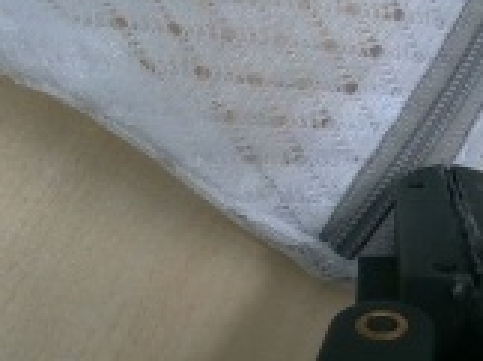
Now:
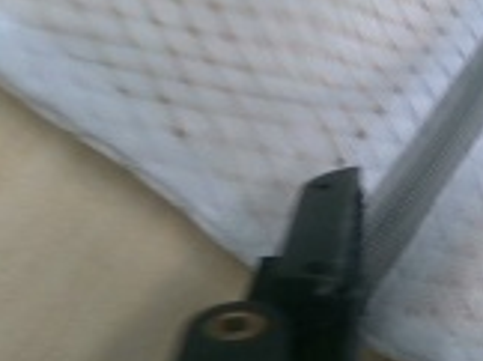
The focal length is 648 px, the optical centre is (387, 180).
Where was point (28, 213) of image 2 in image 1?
out of view
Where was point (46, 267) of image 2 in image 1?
out of view
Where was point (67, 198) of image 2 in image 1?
out of view
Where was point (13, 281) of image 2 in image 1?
out of view
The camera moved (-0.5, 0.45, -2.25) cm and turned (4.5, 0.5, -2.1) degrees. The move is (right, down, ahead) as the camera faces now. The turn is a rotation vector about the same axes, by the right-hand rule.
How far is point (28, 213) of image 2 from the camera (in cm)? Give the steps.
Same point in image 1: out of view, so can't triangulate
Estimated depth ~ 12.2 cm
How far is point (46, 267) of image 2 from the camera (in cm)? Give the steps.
Same point in image 1: out of view, so can't triangulate
Estimated depth ~ 12.0 cm
